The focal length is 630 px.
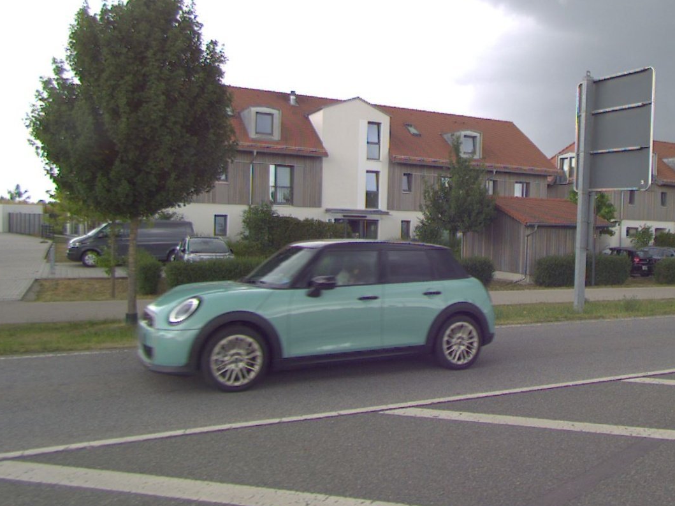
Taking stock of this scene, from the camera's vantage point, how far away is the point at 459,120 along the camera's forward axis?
4530 centimetres

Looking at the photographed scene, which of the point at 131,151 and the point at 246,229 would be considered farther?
the point at 246,229

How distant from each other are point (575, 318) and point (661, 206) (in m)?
43.5

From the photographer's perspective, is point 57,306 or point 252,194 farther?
point 252,194

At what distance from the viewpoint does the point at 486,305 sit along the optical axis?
7.24 metres

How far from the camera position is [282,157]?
119ft

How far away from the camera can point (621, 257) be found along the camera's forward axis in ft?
84.1

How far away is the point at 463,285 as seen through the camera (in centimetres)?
714

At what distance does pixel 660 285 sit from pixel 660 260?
3634 millimetres

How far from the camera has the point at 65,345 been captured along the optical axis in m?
8.52

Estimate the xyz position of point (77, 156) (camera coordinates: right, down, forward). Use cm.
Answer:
(-454, -165, 1174)

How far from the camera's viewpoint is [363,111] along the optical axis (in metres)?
38.0

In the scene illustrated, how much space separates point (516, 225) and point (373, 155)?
556 inches

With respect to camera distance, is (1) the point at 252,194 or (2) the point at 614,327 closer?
(2) the point at 614,327

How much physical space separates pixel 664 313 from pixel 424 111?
3476 centimetres

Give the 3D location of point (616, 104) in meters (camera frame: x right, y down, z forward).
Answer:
(7.01, -3.57, 14.96)

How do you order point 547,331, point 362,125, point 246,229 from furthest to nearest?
1. point 362,125
2. point 246,229
3. point 547,331

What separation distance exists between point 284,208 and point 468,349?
2903 centimetres

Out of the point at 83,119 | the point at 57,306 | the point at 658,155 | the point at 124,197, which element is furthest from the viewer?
the point at 658,155

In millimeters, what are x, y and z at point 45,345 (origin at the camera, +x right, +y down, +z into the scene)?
(-3686, 1128, 8588)

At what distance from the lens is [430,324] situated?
701cm

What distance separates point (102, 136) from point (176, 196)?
167cm

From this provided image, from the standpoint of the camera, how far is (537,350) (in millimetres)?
7867
